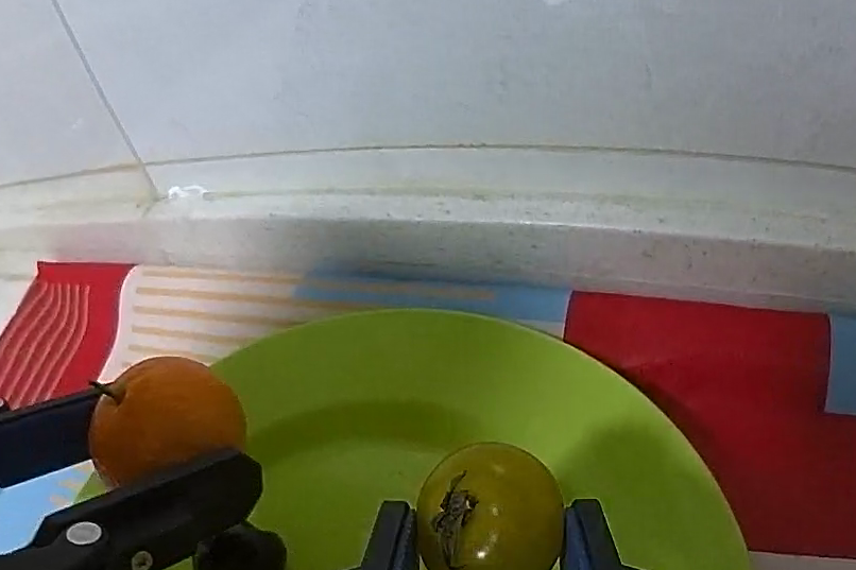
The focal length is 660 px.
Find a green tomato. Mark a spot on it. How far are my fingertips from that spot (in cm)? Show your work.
Where the fingertips would meet: pixel (494, 524), depth ~ 12.9 cm
Green tomato: pixel (491, 522), depth ~ 10.5 cm
Ahead = object depth - fingertip depth = 10.5 - 12.9 = -2.4 cm
Right of the fingertips ~ -0.1 cm
Down from the fingertips ~ -0.7 cm
Straight-line distance = sqrt(ahead**2 + right**2 + down**2) = sqrt((-2.4)**2 + (-0.1)**2 + (-0.7)**2) = 2.5 cm
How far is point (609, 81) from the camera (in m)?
0.17
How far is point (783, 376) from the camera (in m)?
0.19
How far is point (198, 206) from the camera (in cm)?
25.0
